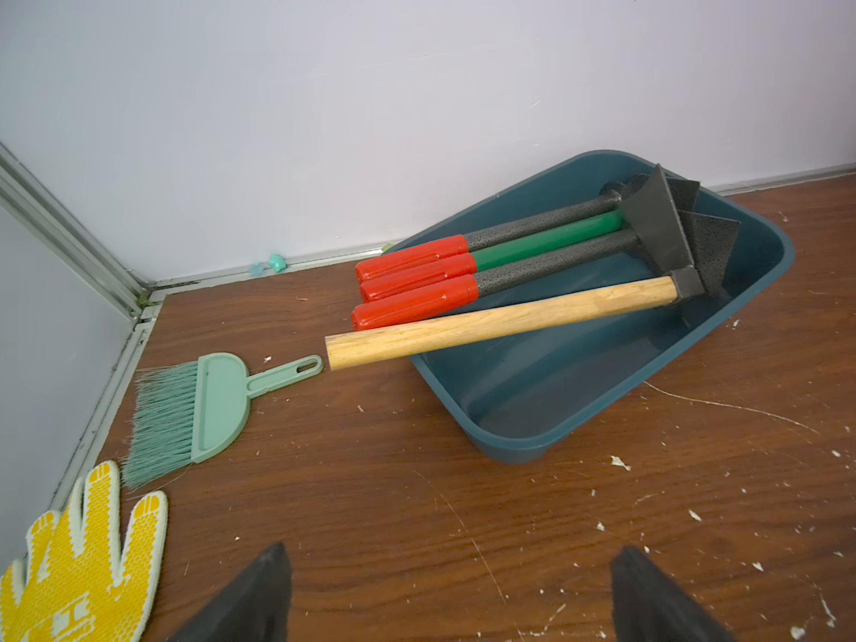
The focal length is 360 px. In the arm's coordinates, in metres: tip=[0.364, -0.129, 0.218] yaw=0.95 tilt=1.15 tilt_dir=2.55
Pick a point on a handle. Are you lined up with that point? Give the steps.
Handle: pixel (354, 349)
Going straight down, the gripper lands at: (464, 621)
Error right in the picture ≈ -0.074 m
Error up in the picture ≈ 0.148 m
Picture right, in the arm's axes = (cos(yaw), sin(yaw)) = (cos(0.95), sin(0.95)) = (0.582, 0.813)
Picture up, in the arm's axes = (-sin(yaw), cos(yaw)) = (-0.813, 0.582)
Move = error right · picture right + error up · picture up = -0.074 · (0.582, 0.813) + 0.148 · (-0.813, 0.582) = (-0.163, 0.026) m
New position = tip + move = (0.364, -0.129) + (-0.163, 0.026) = (0.201, -0.103) m
Distance to move = √((-0.163)² + 0.026²) = 0.165 m
Lined up (within 0.02 m)? 0.165 ≥ 0.02, so no
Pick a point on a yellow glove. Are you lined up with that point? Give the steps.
Yellow glove: pixel (83, 594)
Going straight down, the gripper lands at: (464, 621)
Error right in the picture ≈ -0.292 m
Error up in the picture ≈ 0.018 m
Picture right, in the arm's axes = (cos(yaw), sin(yaw)) = (cos(0.95), sin(0.95)) = (0.582, 0.813)
Picture up, in the arm's axes = (-sin(yaw), cos(yaw)) = (-0.813, 0.582)
Move = error right · picture right + error up · picture up = -0.292 · (0.582, 0.813) + 0.018 · (-0.813, 0.582) = (-0.185, -0.227) m
New position = tip + move = (0.364, -0.129) + (-0.185, -0.227) = (0.179, -0.356) m
Distance to move = √((-0.185)² + (-0.227)²) = 0.293 m
Lined up (within 0.02 m)? 0.293 ≥ 0.02, so no
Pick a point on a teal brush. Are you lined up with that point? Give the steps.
Teal brush: pixel (193, 397)
Going straight down, the gripper lands at: (464, 621)
Error right in the picture ≈ -0.272 m
Error up in the picture ≈ 0.178 m
Picture right, in the arm's axes = (cos(yaw), sin(yaw)) = (cos(0.95), sin(0.95)) = (0.582, 0.813)
Picture up, in the arm's axes = (-sin(yaw), cos(yaw)) = (-0.813, 0.582)
Move = error right · picture right + error up · picture up = -0.272 · (0.582, 0.813) + 0.178 · (-0.813, 0.582) = (-0.303, -0.118) m
New position = tip + move = (0.364, -0.129) + (-0.303, -0.118) = (0.061, -0.247) m
Distance to move = √((-0.303)² + (-0.118)²) = 0.325 m
Lined up (within 0.02 m)? 0.325 ≥ 0.02, so no
